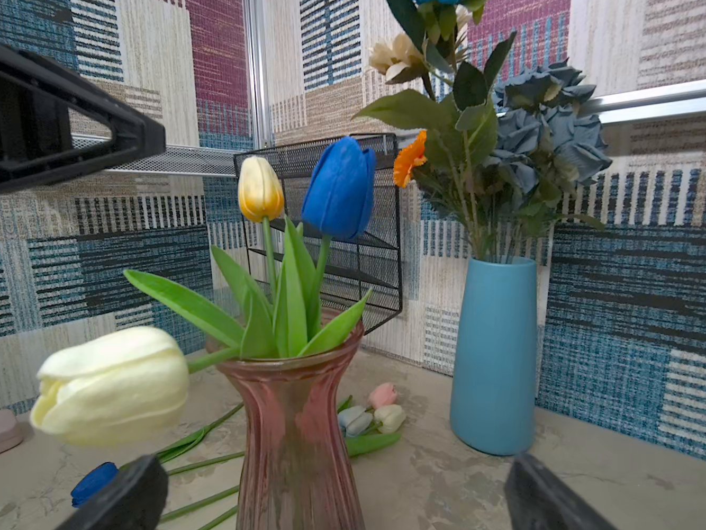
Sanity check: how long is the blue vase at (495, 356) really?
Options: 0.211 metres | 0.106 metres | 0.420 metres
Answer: 0.211 metres
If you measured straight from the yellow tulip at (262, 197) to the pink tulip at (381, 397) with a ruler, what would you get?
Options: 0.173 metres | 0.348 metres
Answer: 0.348 metres
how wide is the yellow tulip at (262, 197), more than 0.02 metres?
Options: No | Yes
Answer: Yes
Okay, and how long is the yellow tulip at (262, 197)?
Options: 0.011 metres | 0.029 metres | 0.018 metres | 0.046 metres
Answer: 0.046 metres
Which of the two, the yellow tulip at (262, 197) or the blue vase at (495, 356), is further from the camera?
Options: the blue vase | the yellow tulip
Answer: the blue vase
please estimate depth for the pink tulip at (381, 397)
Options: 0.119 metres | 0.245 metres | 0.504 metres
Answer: 0.504 metres
